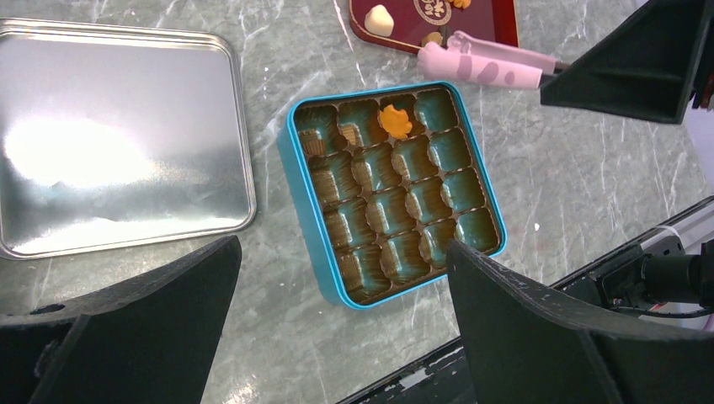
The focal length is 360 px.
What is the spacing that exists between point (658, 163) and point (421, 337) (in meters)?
0.516

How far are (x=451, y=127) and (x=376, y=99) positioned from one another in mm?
88

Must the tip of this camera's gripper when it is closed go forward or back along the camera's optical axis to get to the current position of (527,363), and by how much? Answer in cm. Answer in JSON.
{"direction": "back", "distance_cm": 7.1}

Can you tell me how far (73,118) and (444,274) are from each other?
0.336 m

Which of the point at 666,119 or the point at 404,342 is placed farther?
the point at 404,342

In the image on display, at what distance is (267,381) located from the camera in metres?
0.308

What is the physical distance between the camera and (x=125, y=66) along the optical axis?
311mm

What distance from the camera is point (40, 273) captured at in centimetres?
26.4

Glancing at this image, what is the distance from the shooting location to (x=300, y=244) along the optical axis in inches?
13.39

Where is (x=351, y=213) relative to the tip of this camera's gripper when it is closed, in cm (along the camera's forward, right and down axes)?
(20.1, 0.2, -0.9)

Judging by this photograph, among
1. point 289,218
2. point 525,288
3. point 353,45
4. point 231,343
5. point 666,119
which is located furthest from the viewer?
point 353,45

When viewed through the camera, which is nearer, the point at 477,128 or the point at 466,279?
the point at 466,279

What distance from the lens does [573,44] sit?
554 millimetres

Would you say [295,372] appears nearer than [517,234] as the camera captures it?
Yes

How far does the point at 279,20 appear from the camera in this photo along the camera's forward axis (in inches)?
14.72

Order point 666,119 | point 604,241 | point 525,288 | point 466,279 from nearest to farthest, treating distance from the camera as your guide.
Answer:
point 525,288
point 466,279
point 666,119
point 604,241

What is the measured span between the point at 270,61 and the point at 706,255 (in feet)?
1.819

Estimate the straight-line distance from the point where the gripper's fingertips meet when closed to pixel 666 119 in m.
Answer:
0.197

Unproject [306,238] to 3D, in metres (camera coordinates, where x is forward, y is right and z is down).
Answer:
(0.336, -0.046, 0.032)

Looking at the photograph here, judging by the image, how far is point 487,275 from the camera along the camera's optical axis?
0.336ft

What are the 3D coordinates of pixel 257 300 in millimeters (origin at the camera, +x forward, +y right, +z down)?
(317, -86, 84)

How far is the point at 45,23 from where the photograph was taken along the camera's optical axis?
0.293 m

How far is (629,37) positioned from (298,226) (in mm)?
275

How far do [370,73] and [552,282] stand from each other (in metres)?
0.337

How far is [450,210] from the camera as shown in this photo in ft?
1.205

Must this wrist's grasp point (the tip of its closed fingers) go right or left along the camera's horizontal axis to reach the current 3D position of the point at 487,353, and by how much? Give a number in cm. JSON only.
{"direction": "right", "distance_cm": 4.3}

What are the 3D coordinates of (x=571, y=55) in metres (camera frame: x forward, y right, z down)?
(0.547, 0.327, -0.226)
